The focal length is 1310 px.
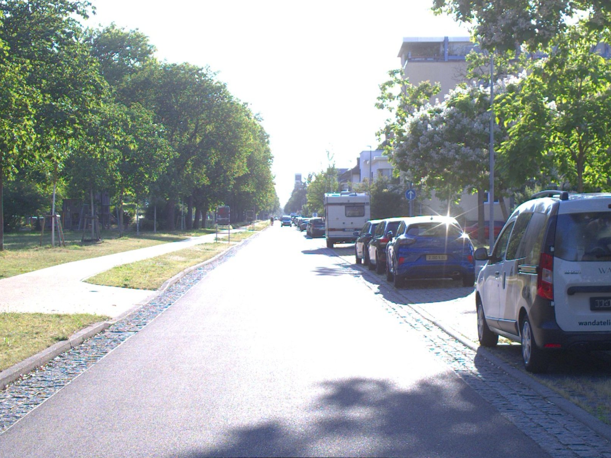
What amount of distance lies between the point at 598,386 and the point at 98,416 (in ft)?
15.4

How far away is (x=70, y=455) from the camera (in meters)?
8.49

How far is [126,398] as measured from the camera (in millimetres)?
11198

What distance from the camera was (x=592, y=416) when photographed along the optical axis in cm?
1027

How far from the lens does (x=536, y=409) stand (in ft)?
35.5

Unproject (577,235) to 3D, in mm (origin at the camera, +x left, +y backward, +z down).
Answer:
(-2594, -12490, 65)

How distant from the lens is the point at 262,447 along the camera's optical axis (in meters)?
8.60

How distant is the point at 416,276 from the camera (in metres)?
28.1

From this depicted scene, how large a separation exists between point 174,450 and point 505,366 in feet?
20.3

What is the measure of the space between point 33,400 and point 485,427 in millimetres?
3930

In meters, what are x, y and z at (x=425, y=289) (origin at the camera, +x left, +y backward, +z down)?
(-2.59, -28.16, 1.29)

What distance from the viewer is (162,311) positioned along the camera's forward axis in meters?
22.4

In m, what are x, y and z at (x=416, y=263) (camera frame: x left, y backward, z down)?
(-2.39, -28.05, 0.73)

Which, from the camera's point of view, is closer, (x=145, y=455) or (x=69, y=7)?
(x=145, y=455)

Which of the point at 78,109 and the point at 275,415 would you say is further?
the point at 78,109

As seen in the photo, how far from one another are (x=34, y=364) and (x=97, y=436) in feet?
14.4

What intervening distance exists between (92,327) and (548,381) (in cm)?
762

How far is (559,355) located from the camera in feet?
42.0

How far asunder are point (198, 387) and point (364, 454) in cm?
358

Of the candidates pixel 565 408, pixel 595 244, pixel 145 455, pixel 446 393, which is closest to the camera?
pixel 145 455

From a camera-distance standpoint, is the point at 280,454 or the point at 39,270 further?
the point at 39,270

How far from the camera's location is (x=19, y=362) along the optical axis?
44.2 ft

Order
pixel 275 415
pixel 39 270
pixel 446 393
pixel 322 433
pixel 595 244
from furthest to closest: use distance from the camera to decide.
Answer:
pixel 39 270
pixel 595 244
pixel 446 393
pixel 275 415
pixel 322 433
